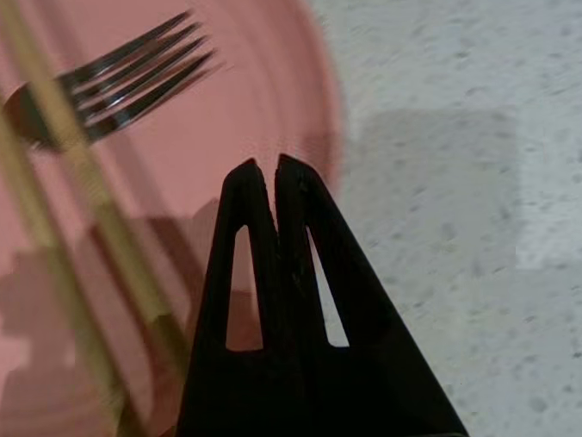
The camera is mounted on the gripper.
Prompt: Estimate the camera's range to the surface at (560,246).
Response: ~18.3 cm

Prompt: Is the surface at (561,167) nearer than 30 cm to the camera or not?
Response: Yes

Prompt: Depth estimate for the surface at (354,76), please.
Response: ~19.3 cm

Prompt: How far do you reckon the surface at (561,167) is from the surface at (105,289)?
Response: ~15.0 cm

